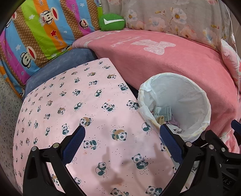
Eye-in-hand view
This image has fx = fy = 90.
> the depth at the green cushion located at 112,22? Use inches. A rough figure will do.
35 inches
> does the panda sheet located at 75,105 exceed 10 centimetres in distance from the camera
Yes
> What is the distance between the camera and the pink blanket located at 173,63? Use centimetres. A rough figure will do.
32 centimetres
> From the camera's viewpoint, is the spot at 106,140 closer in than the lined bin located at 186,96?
Yes
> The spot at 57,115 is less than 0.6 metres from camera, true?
Yes
